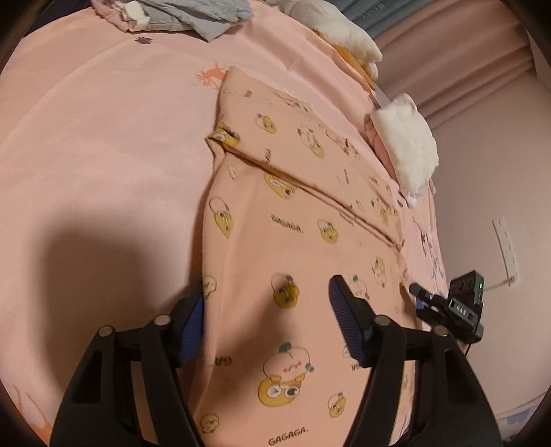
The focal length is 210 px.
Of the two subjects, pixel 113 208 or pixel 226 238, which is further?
pixel 226 238

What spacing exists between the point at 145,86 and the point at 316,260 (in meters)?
0.225

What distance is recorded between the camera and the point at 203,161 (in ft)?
0.483

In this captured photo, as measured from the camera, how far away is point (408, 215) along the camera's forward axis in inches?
19.91

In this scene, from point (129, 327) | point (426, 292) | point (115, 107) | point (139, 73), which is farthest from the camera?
point (426, 292)

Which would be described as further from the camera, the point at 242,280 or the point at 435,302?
the point at 435,302

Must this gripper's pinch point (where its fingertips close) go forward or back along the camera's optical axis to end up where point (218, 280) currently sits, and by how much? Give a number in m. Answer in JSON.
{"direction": "back", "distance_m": 0.023}

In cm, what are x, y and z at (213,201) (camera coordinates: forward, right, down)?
(13.2, -4.1, -1.5)

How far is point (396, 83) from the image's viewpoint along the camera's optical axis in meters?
1.027

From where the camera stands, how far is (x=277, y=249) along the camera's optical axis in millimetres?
155

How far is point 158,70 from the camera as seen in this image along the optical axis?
148 mm

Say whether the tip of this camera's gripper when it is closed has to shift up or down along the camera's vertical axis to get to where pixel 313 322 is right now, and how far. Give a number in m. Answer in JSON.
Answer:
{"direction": "down", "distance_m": 0.041}

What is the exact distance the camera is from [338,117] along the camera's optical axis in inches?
16.93

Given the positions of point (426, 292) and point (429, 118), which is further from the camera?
point (429, 118)

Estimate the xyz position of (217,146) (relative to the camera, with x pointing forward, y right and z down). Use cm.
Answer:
(15.8, -4.8, -6.3)

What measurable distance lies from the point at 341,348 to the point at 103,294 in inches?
7.07

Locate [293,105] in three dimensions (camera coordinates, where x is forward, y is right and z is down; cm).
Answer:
(28.5, 2.6, -18.2)

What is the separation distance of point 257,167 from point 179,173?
7.1 cm

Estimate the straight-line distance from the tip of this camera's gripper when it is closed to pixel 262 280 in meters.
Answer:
0.010

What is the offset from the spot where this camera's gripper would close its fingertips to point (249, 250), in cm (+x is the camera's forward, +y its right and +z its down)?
(0.9, -1.7, -1.8)

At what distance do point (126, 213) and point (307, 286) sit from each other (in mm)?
136

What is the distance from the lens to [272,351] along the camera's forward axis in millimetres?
118

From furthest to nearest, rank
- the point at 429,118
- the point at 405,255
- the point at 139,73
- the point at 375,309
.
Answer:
1. the point at 429,118
2. the point at 405,255
3. the point at 375,309
4. the point at 139,73

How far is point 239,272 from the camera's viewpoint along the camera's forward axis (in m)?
0.127

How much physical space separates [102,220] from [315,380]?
0.178 metres

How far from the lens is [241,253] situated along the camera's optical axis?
0.134 meters

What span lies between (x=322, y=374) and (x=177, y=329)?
0.125 m
